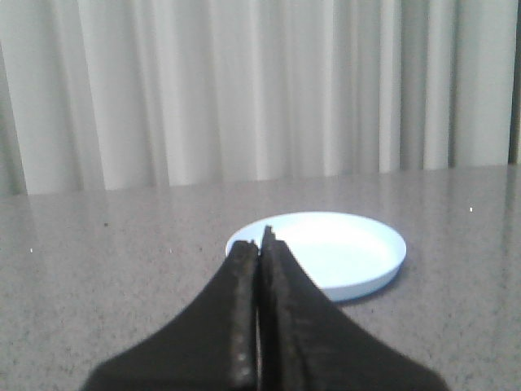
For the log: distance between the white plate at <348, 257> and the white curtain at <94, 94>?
56.0 cm
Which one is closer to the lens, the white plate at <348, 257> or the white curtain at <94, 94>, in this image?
the white plate
